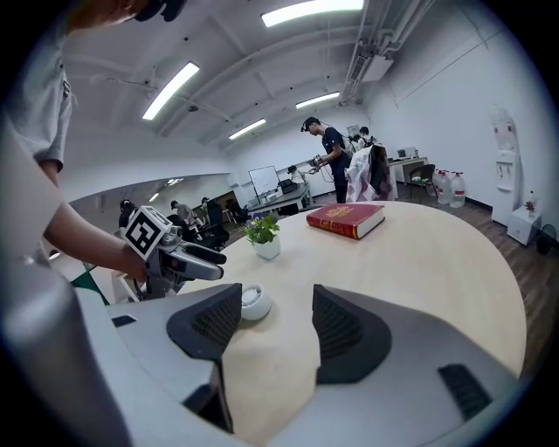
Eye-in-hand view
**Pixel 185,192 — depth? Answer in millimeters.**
4981 mm

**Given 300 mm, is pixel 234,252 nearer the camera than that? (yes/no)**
no

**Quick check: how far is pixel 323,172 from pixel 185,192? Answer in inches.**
227.1 in

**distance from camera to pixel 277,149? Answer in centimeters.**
465.6 cm

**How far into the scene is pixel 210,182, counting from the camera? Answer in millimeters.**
5173 mm

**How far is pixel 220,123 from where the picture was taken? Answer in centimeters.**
343.4 cm

